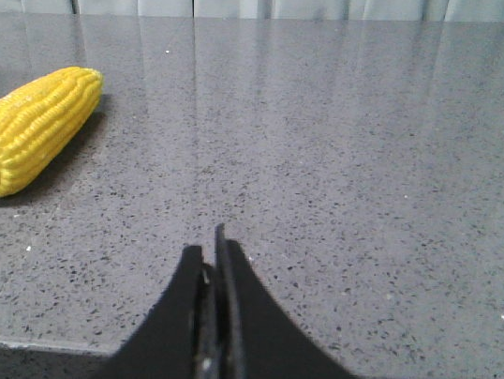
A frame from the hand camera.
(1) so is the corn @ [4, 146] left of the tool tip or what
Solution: yes
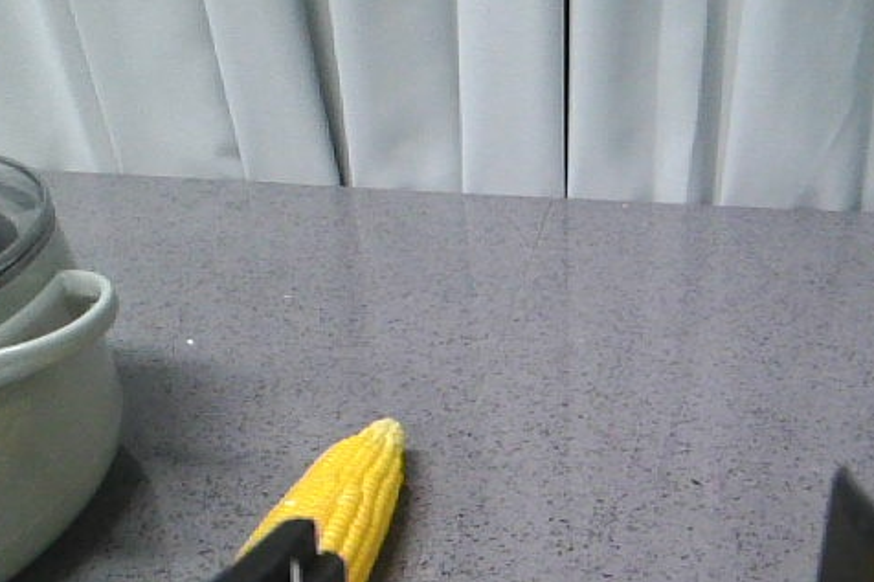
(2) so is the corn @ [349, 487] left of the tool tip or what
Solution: yes
